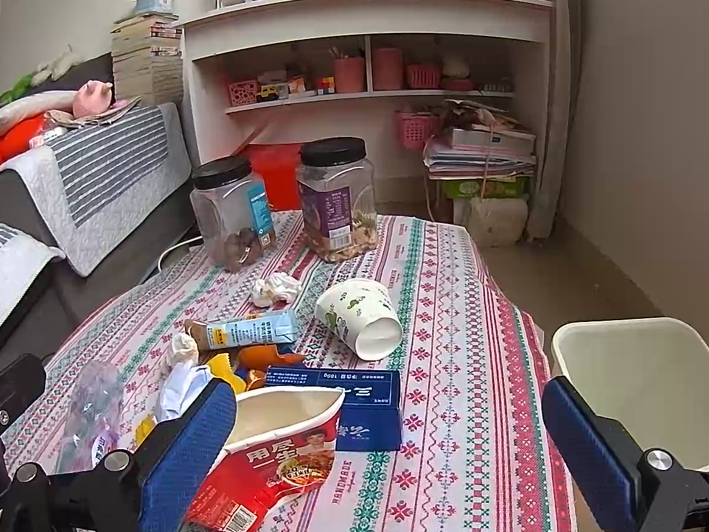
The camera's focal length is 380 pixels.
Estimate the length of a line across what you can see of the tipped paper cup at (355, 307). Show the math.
Real size ≈ 9.9 cm
Opposite edges: (331, 285), (398, 346)
Apparent size = √((398 − 331)² + (346 − 285)²) = 91 px
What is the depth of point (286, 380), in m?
0.285
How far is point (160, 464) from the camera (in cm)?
6.4
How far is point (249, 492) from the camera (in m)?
0.221
